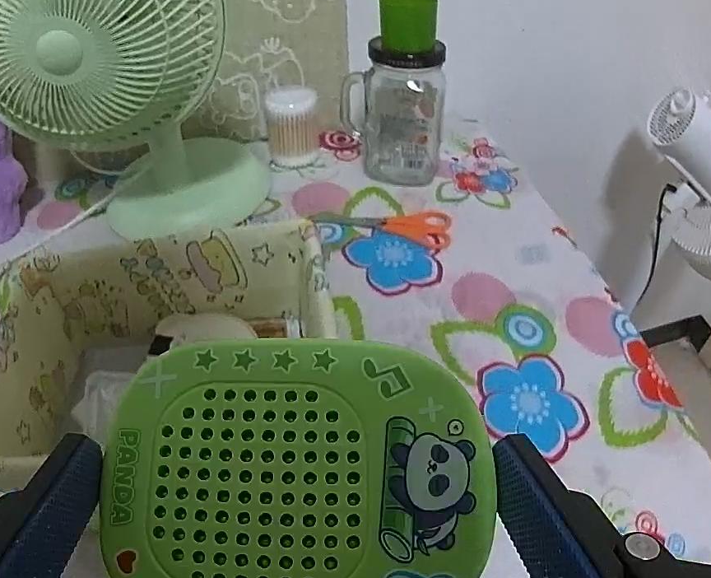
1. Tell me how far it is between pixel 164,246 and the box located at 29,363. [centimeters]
approx. 12 centimeters
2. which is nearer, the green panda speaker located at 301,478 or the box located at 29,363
the green panda speaker
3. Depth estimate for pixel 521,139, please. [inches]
approx. 27 inches
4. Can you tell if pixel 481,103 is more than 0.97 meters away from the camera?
no
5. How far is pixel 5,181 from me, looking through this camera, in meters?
approx. 0.43 meters
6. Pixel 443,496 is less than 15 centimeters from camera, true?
yes
